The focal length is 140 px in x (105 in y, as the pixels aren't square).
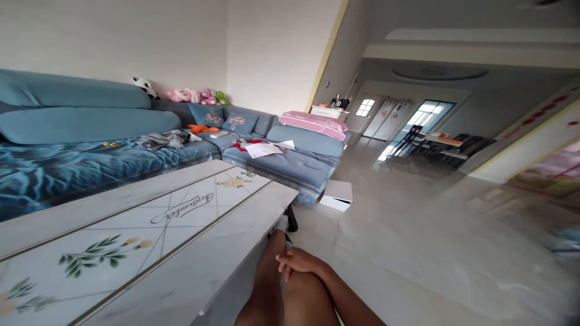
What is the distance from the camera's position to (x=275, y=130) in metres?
1.619

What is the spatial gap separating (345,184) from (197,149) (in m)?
1.382

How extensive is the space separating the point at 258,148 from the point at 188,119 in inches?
39.70

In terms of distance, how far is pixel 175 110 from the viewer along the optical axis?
1.446 metres

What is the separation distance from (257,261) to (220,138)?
133.3 cm

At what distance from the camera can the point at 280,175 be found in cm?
110.0

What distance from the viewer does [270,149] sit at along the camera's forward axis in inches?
48.02

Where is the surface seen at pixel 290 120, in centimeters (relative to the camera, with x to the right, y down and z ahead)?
(7.8, -60.1, 153.9)

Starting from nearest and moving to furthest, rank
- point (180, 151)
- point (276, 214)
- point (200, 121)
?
point (276, 214) → point (180, 151) → point (200, 121)

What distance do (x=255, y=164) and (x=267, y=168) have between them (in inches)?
4.50

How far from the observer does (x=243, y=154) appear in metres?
1.228

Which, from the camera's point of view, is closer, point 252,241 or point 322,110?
point 252,241

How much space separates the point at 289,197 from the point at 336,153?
0.971m

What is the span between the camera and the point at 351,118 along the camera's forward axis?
7.229 meters

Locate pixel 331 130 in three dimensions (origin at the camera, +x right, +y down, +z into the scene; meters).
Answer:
(0.476, -0.415, 1.405)

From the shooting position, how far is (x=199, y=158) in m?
1.132

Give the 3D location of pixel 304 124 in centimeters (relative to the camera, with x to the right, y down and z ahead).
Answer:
(22.5, -52.1, 147.4)

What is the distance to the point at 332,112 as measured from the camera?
63.89 inches

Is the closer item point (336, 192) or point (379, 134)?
point (336, 192)

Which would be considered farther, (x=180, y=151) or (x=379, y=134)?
(x=379, y=134)

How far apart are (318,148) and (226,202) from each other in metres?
1.133

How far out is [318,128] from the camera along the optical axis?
1435 millimetres

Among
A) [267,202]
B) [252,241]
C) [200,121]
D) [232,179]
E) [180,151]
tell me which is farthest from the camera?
[200,121]
